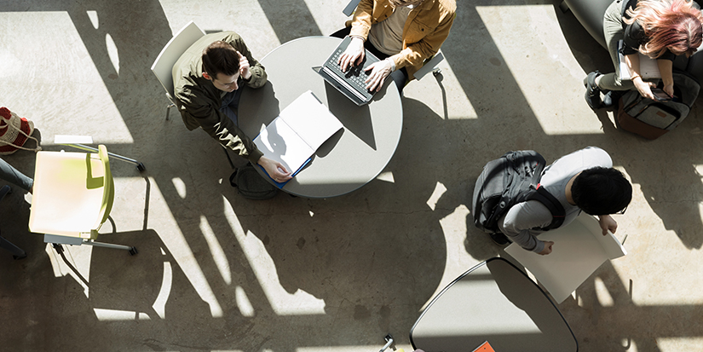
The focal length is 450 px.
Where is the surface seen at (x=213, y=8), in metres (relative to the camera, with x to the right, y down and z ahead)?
(-1.16, -1.40, 3.66)

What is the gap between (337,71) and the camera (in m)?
2.67

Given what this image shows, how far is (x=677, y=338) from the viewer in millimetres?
3384

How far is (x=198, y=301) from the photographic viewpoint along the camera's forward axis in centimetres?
317

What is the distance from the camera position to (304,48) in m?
2.81

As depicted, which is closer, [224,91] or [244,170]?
[224,91]

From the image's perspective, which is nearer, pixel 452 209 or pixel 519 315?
pixel 519 315

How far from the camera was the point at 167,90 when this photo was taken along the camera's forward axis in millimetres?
2610

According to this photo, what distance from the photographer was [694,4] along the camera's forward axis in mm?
3228

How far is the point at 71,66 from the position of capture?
3468 millimetres

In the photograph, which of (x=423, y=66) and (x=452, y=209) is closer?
(x=423, y=66)

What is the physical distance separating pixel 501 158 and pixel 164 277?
98.0 inches

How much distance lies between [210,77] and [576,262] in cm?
244

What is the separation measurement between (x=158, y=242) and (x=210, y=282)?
0.50m

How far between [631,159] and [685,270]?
0.89m

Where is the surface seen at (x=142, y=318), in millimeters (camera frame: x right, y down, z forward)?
(-1493, 1016, 3110)

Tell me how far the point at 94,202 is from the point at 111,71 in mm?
1253

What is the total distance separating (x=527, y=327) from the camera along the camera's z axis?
2.61 m

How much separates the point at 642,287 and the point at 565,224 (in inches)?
48.5

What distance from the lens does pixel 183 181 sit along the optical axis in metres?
3.36

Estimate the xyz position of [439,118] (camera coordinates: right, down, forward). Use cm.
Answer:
(70, -46, 363)
